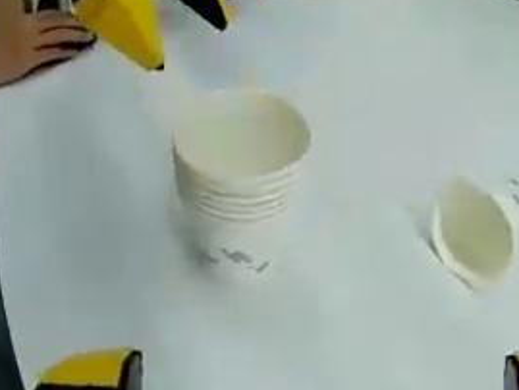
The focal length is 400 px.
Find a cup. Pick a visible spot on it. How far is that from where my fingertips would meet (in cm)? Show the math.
Where the fingertips would meet: pixel (354, 320), depth ≈ 12.8 cm
Cup: pixel (238, 139), depth ≈ 21.0 cm
Ahead = object depth - fingertip depth = 21.0 - 12.8 = 8.2 cm
Right of the fingertips ≈ -5.5 cm
Down from the fingertips ≈ -6.4 cm
Straight-line distance = sqrt(ahead^2 + right^2 + down^2) = sqrt(8.2^2 + (-5.5)^2 + (-6.4)^2) = 11.8 cm
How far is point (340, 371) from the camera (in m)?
0.220
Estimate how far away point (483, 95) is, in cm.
50.6
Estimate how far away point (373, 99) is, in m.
0.447
